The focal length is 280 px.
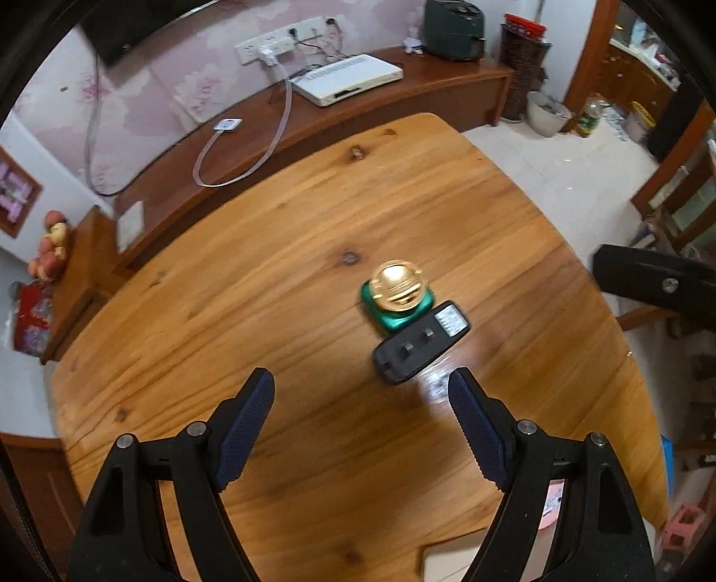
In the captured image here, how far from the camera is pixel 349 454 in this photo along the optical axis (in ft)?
0.52

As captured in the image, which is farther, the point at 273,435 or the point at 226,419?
the point at 273,435

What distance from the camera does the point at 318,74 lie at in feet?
2.27

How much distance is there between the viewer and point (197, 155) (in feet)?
2.25

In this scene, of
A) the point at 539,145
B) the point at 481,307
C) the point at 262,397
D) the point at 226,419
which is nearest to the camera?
the point at 226,419

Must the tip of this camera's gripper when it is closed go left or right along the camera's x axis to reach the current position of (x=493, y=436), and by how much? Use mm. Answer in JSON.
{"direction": "right", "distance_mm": 42}

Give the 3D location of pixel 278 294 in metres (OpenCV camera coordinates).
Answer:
(-0.059, -0.004, 0.196)

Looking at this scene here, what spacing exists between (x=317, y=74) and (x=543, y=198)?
1.01 m

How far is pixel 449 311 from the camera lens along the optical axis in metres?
0.15

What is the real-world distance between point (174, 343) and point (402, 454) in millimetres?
197

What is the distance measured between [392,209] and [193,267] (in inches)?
7.09

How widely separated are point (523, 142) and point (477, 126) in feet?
0.85

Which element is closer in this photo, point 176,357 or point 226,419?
point 226,419

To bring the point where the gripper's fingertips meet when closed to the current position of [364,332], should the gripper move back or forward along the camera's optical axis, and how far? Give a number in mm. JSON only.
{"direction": "forward", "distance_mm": 51}

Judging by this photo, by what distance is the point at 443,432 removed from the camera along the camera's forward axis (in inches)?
6.15

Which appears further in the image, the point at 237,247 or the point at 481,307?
the point at 237,247

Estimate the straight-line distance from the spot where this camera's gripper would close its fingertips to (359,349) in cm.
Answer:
4.8

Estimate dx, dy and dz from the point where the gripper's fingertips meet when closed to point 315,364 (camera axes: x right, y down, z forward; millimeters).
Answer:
(-29, 9, 48)

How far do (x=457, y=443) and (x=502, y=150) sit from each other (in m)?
1.31

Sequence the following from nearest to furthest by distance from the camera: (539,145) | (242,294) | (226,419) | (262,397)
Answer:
(226,419) < (262,397) < (242,294) < (539,145)

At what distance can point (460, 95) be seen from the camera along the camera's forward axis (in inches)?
31.40

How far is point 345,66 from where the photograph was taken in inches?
27.52

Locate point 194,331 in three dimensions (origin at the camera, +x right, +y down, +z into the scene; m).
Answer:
(-0.134, 0.026, 0.194)

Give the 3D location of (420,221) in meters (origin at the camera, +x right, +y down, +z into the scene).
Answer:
(0.048, -0.061, 0.204)

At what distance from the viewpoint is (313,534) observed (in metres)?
0.14

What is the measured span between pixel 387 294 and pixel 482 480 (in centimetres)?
14.1

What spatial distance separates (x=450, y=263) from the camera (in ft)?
0.63
